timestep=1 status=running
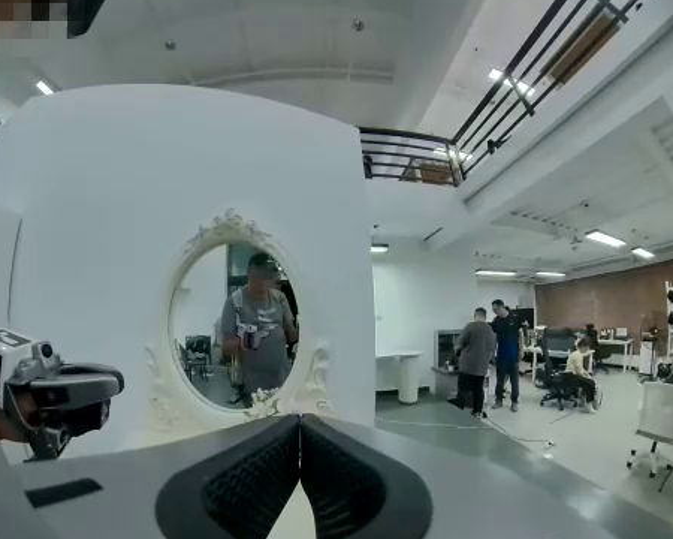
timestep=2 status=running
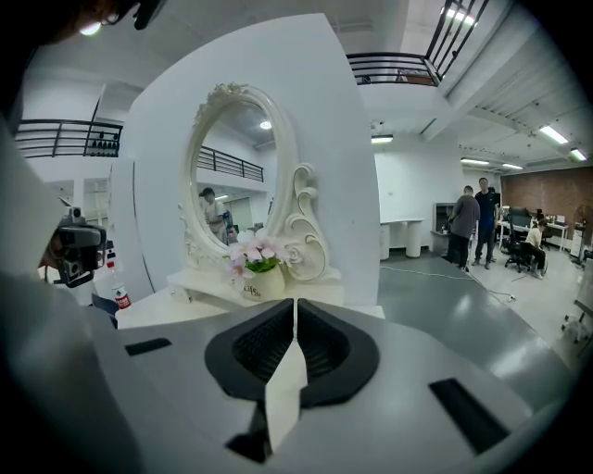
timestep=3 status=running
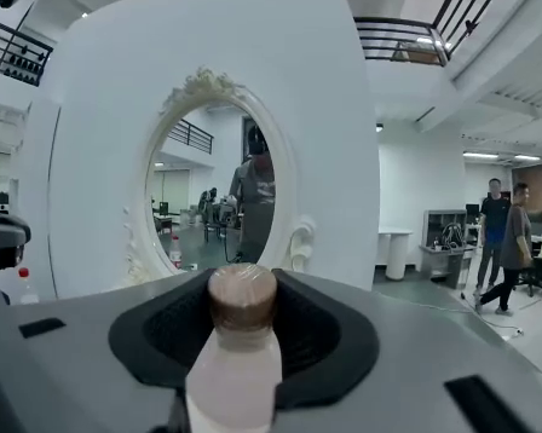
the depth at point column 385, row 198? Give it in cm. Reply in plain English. Seen from the camera, point column 385, row 198 lies at a depth of 280.7 cm.
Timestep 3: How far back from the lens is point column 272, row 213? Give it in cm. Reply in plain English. The camera sees point column 272, row 213 at a depth of 43.9 cm.
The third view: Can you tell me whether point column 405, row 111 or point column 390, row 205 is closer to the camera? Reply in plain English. In the comparison between point column 405, row 111 and point column 390, row 205, the closer to the camera is point column 405, row 111.
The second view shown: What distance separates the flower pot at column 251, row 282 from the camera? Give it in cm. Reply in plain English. Relative to the camera, the flower pot at column 251, row 282 sits at a depth of 32.1 cm.
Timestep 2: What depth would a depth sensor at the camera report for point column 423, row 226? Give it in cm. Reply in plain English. The estimated depth of point column 423, row 226 from the camera is 233.0 cm.
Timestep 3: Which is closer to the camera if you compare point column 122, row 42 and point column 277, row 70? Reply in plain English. Between point column 122, row 42 and point column 277, row 70, the lens is nearest to point column 277, row 70.
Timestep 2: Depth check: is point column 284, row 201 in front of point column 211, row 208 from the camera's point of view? yes
